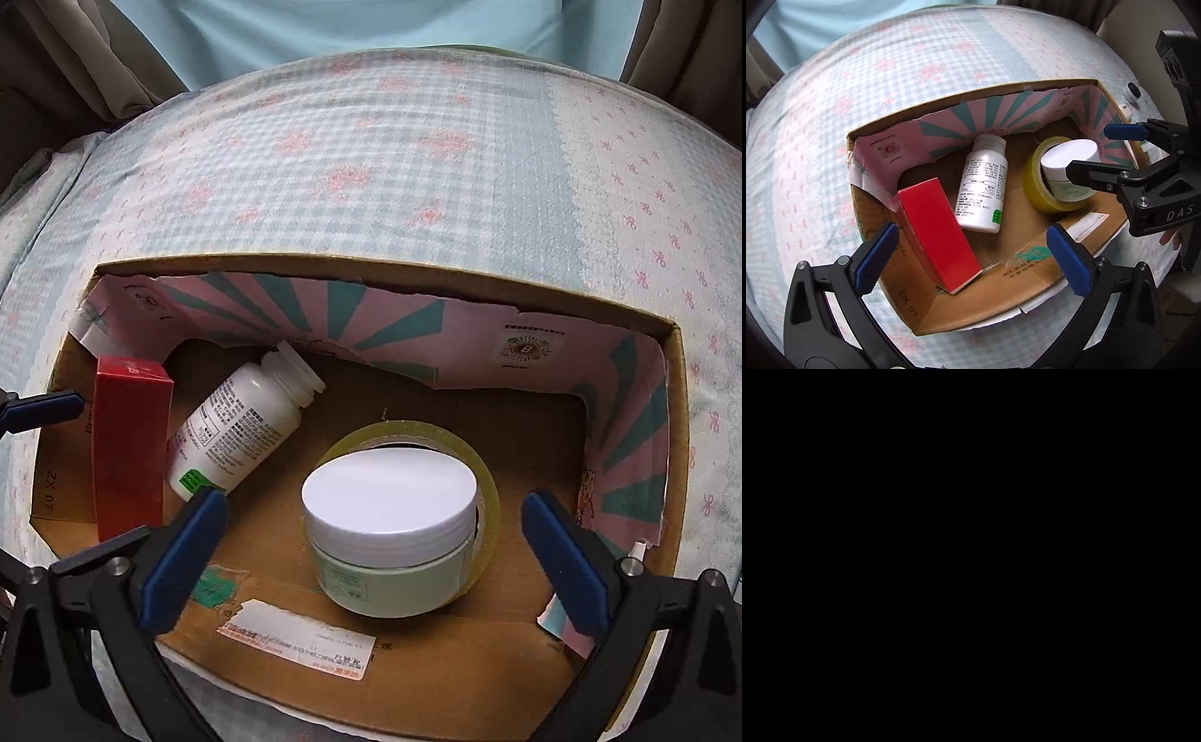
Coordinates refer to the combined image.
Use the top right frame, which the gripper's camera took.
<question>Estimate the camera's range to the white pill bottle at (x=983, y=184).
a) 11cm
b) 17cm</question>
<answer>b</answer>
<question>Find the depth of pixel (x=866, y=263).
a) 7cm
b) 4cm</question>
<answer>a</answer>
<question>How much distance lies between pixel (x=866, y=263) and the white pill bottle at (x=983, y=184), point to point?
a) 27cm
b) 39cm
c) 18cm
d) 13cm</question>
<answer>d</answer>
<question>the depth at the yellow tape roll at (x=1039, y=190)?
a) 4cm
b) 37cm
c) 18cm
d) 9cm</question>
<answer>c</answer>
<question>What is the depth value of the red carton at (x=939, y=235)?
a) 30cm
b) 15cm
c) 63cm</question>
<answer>b</answer>
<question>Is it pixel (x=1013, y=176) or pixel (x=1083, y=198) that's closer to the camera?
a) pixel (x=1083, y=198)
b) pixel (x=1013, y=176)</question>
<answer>a</answer>
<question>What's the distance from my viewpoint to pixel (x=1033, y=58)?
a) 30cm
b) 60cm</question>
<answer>a</answer>
